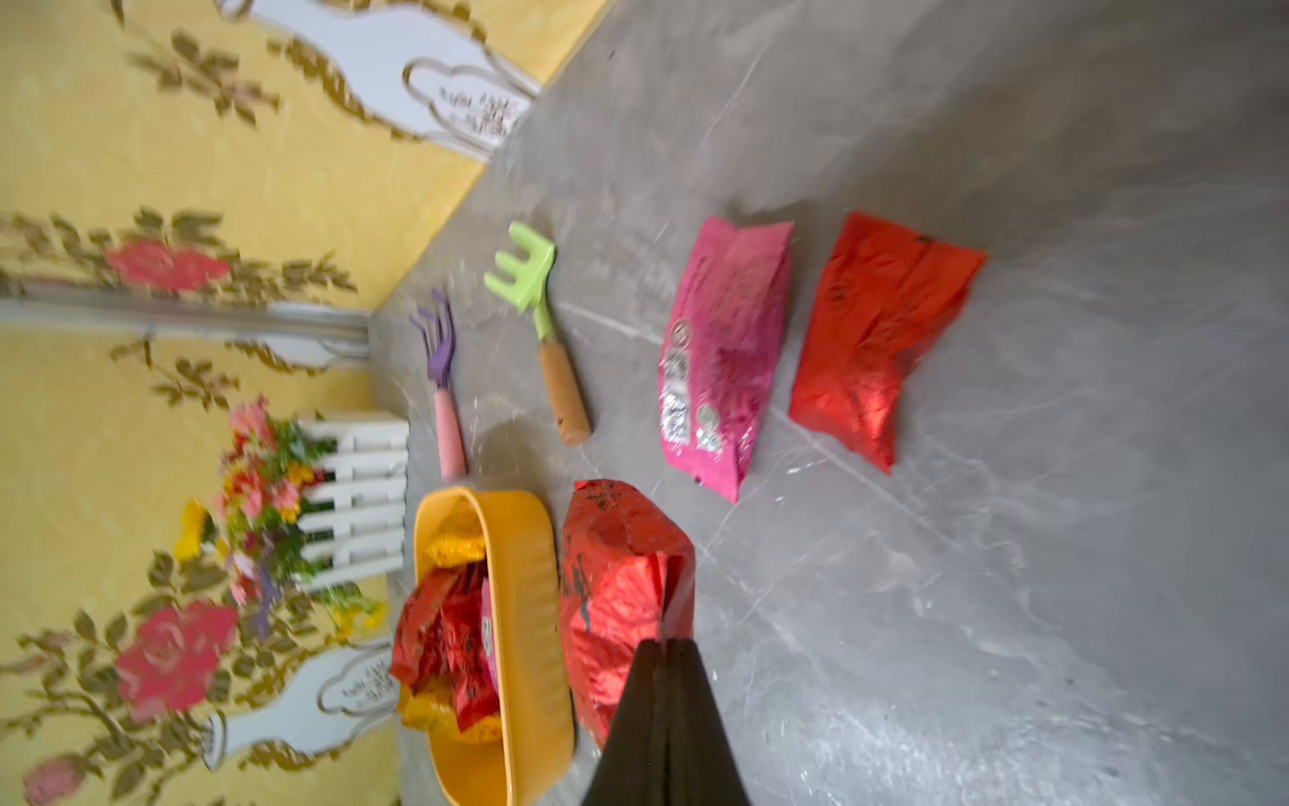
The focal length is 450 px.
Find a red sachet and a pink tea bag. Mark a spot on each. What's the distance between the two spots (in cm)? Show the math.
Red sachet: at (897, 278), depth ≈ 17.8 cm
Pink tea bag: at (718, 362), depth ≈ 22.9 cm
Difference in the image plane ≈ 6.8 cm
Depth difference = 22.9 - 17.8 = 5.1 cm
Distance = √(difference in the image plane² + depth difference²) = √(6.8² + 5.1²) = 8.5 cm
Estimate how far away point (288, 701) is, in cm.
64.9
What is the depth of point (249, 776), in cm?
61.1
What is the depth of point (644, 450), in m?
0.318
